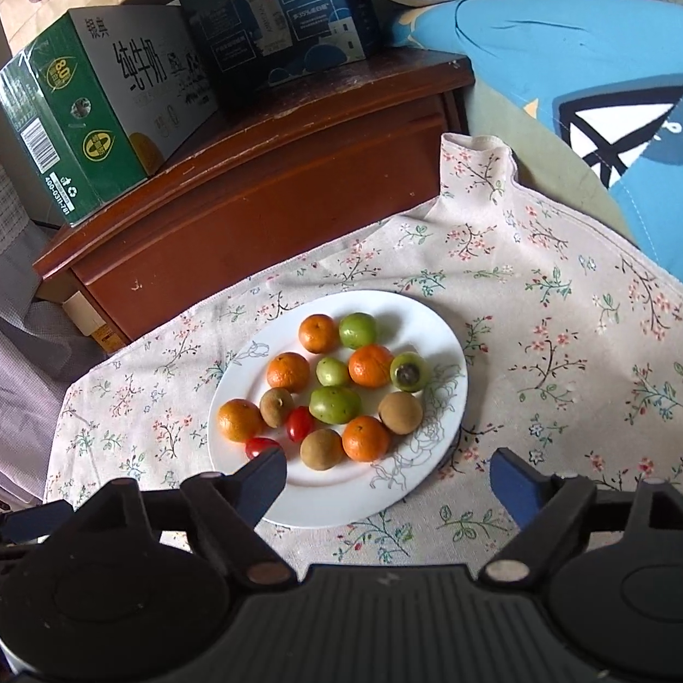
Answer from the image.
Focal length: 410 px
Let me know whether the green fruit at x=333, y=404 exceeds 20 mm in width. Yes.
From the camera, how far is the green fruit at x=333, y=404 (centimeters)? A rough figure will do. Roughly 27 cm.
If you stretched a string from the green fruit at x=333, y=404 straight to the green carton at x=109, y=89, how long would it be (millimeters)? Roughly 340 mm.
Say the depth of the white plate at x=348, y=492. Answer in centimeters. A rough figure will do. Roughly 24 cm.
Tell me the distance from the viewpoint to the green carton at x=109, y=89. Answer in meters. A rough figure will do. Roughly 0.23 m.
